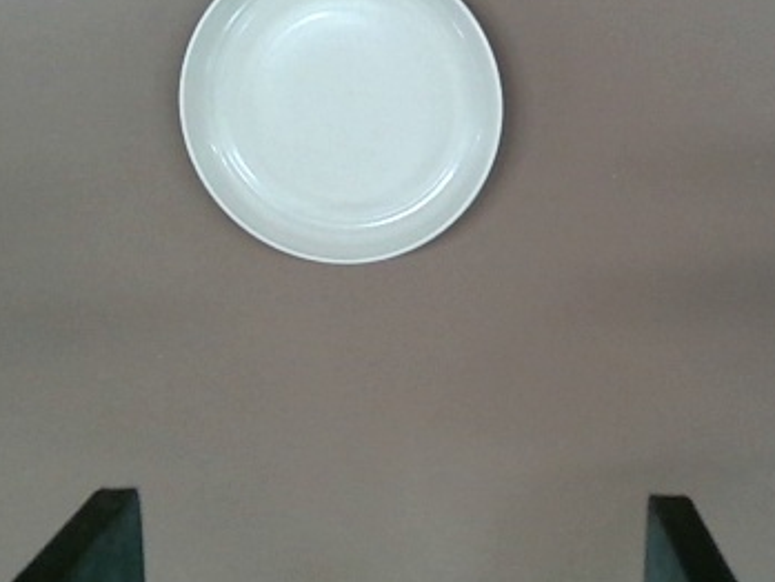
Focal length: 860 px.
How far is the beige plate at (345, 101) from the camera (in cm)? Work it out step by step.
Real span ≈ 20.1 cm
Edges: (178, 105), (505, 105)
Span in pixels = 505 - 178 = 327 px
Distance = focal length * real span / span in pixels = 860 * 20.1 / 327 = 52.9 cm
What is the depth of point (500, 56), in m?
0.542
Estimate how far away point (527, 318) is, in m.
0.589
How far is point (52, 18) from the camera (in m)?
0.541
